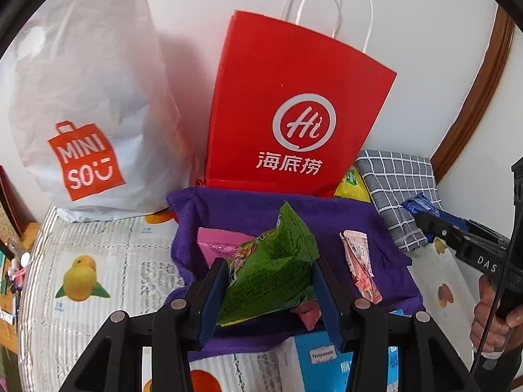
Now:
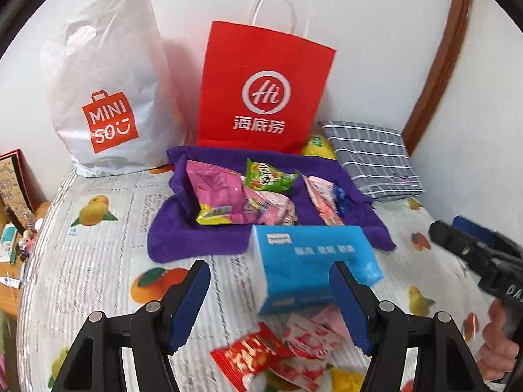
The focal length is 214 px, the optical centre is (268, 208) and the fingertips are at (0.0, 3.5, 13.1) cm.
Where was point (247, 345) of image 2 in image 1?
out of view
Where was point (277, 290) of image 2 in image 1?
out of view
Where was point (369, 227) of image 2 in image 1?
[407, 299]
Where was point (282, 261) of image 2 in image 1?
[326, 382]
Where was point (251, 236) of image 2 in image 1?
[286, 344]
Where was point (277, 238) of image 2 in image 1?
[321, 354]
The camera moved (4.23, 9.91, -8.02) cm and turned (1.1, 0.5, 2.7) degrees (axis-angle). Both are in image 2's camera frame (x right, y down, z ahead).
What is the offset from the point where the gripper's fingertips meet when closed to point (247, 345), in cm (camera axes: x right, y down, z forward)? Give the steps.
Same point in image 1: out of view, so can't triangulate
Estimated depth ≈ 17.3 cm
Right of the camera ≈ -2.0 cm
Down from the camera ≈ 13.1 cm
From the fingertips = (right, down, depth) - fingertips = (-2.0, 13.1, 17.3) - (0.0, 3.5, 13.1) = (-2.0, 9.6, 4.2) cm
Between the fingers? no
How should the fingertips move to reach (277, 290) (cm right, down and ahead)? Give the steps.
Same point in image 1: out of view, so can't triangulate
Estimated depth ≈ 19.2 cm
Right of the camera ≈ 0.8 cm
Down from the camera ≈ 7.8 cm
From the fingertips = (right, down, depth) - fingertips = (0.8, 7.8, 19.2) - (0.0, 3.5, 13.1) = (0.8, 4.3, 6.1) cm
Between the fingers? no
